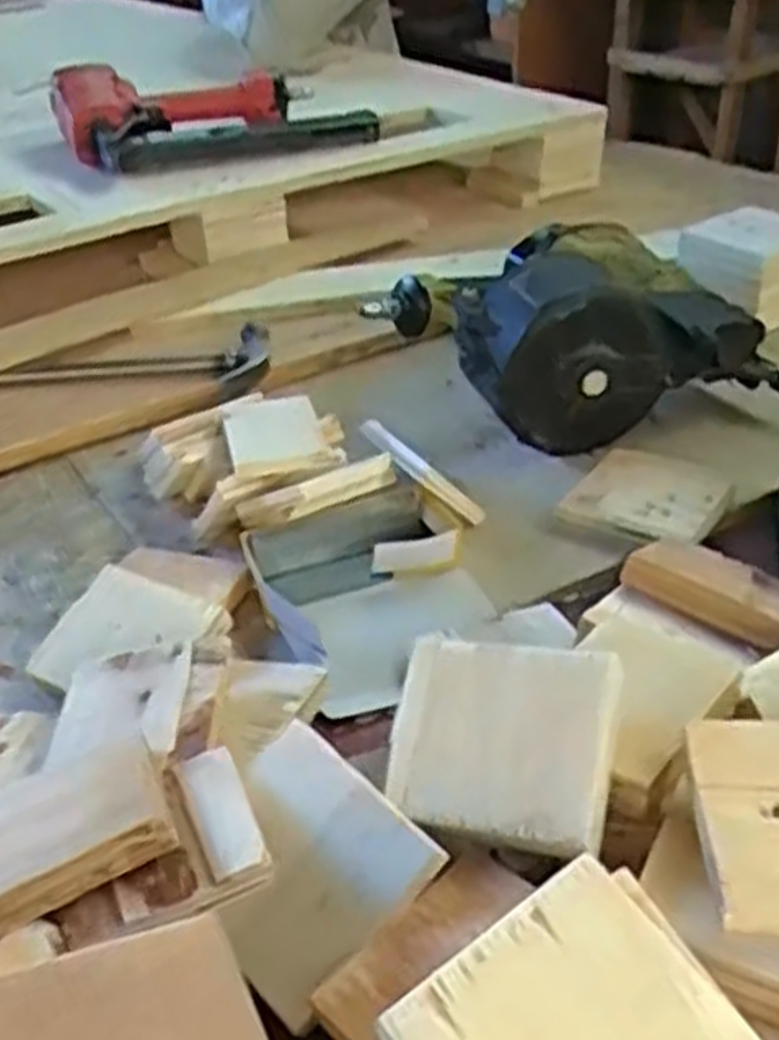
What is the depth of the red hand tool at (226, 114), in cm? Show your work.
Edge pixels: (55, 118), (379, 118)
Real size across the line of sight ≈ 35.8 cm
Apparent size = 379 − 55 = 324 px
Focal length ≈ 1080 px
Distance from the camera = focal length × real size / apparent size = 1080 × 35.8 / 324 = 119.3 cm
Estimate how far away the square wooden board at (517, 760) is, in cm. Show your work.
Edge pixels: (390, 734), (611, 760)
Real size across the line of sight ≈ 9.3 cm
Apparent size = √((611 − 390)² + (760 − 734)²) = 223 px
Distance from the camera = focal length × real size / apparent size = 1080 × 9.3 / 223 = 45.0 cm
